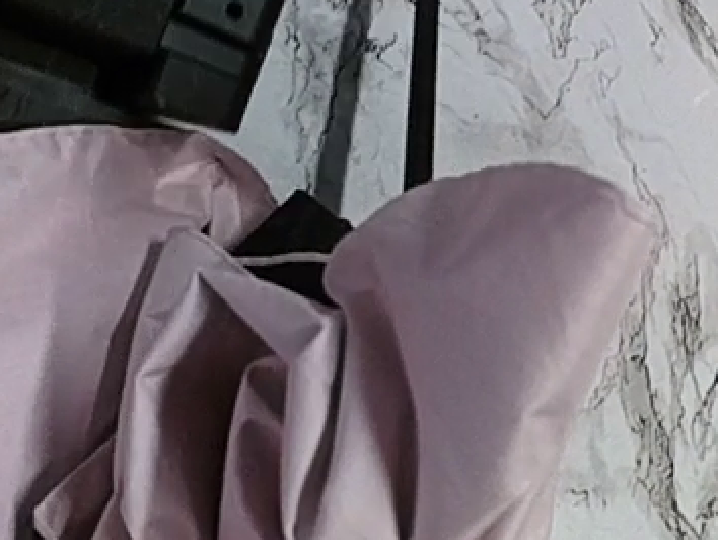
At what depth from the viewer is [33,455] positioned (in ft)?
0.309

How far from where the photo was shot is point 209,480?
0.089 metres

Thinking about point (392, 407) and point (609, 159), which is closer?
point (392, 407)

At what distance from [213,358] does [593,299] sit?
51mm

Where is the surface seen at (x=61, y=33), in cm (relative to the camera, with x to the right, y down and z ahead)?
(-4.7, -3.5, 9.5)

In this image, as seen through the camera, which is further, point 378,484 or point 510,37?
point 510,37

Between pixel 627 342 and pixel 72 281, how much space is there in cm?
17.2

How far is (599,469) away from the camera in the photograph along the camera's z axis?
19.0 cm

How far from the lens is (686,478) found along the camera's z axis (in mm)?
198

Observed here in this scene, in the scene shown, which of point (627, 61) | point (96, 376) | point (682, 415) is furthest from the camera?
point (627, 61)

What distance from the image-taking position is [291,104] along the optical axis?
7.95 inches

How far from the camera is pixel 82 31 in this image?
0.310ft

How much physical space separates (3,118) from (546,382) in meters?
0.087

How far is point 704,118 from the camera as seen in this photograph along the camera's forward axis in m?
0.262

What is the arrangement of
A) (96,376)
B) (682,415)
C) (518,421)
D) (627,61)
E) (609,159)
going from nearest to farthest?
(518,421), (96,376), (682,415), (609,159), (627,61)

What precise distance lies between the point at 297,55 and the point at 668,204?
0.475 ft

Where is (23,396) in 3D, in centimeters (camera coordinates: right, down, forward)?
(-5.1, 1.9, 9.4)

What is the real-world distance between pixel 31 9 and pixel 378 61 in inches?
5.63

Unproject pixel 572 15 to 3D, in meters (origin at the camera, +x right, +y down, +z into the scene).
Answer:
(0.087, -0.105, 0.258)

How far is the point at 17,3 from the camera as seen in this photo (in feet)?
0.286

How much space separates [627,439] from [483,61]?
0.452 feet

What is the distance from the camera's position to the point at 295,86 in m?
0.205

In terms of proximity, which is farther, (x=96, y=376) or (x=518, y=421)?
(x=96, y=376)
